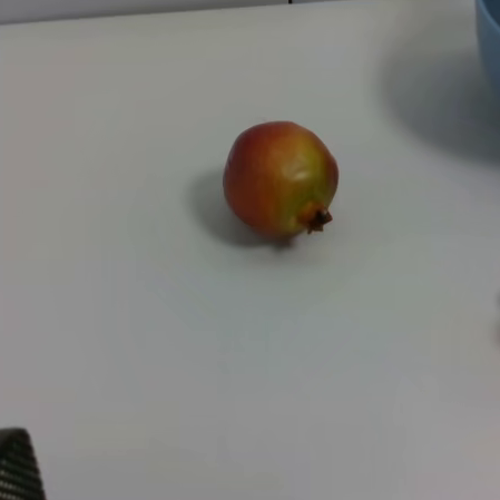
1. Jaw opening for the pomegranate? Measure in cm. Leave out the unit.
6.4
